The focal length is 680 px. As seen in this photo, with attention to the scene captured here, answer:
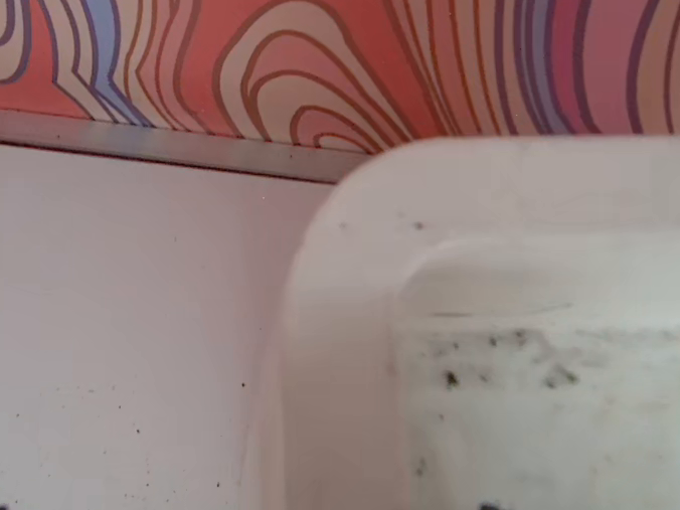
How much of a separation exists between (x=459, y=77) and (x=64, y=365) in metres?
0.256

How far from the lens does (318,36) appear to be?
0.349 meters

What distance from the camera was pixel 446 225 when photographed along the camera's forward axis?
96 millimetres

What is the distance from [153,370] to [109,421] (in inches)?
1.26

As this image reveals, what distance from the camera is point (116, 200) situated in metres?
0.381

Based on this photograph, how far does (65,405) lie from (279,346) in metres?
0.288

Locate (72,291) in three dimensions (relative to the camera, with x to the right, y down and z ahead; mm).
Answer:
(-148, 18, 359)

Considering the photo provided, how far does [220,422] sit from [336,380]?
274mm

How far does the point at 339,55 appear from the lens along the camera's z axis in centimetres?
36.1

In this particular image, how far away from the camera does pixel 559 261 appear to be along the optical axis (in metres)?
0.101

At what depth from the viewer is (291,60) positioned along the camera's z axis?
0.366 m

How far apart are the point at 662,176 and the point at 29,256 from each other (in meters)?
0.340

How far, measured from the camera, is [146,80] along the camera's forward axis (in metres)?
0.380

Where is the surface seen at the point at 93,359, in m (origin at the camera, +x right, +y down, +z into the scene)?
(-0.132, 0.051, 0.349)

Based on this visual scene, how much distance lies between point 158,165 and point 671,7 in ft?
0.906

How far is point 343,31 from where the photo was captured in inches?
13.61

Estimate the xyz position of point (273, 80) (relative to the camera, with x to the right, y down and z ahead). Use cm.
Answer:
(-4.0, -9.5, 37.9)

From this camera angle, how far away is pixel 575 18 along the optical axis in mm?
339
